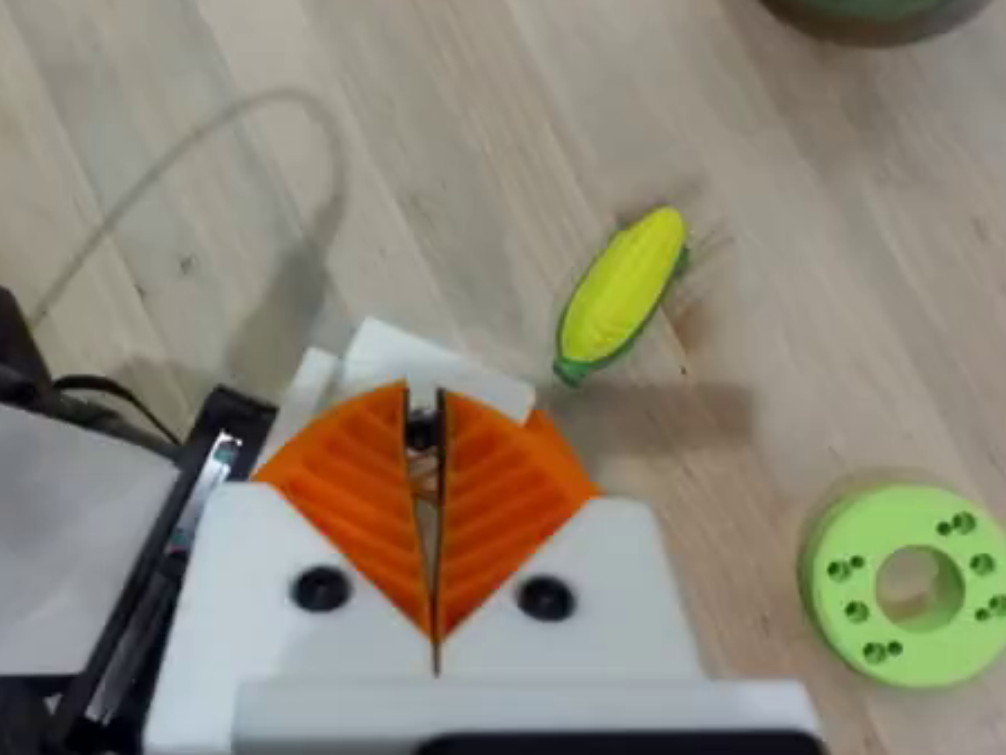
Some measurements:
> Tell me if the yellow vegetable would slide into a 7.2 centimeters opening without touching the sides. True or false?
True.
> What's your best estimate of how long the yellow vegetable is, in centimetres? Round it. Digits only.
9
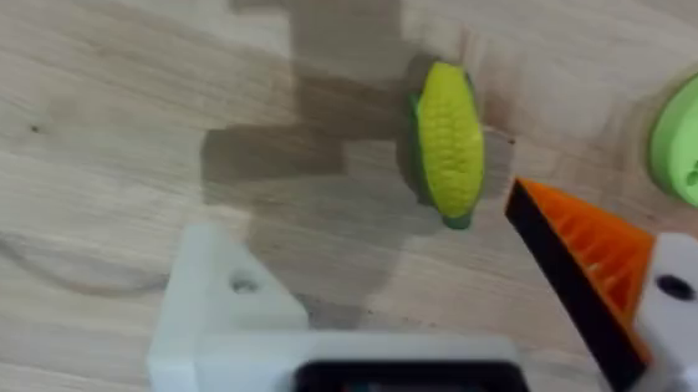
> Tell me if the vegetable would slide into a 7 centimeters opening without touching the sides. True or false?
True.
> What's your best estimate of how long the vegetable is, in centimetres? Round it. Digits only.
9
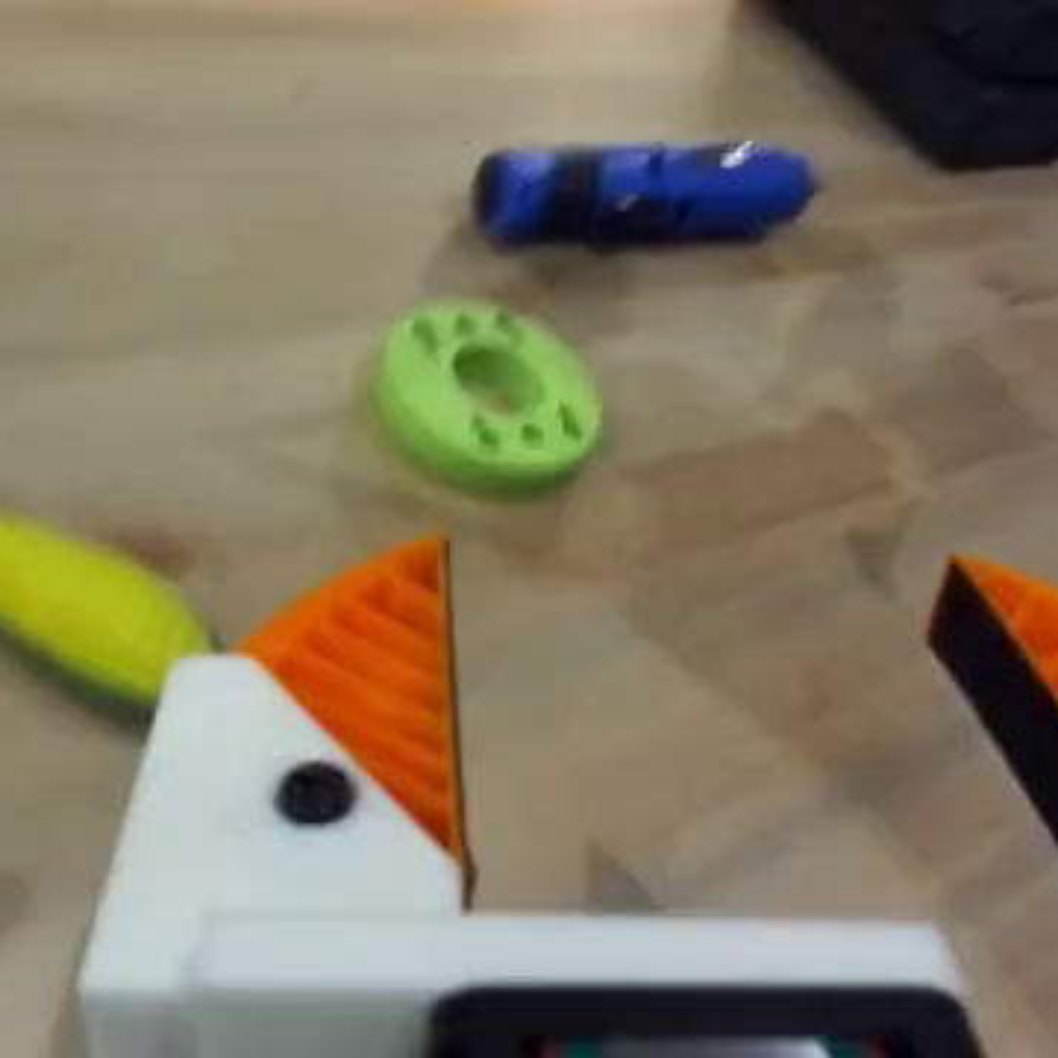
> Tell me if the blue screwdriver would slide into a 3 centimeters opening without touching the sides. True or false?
False.
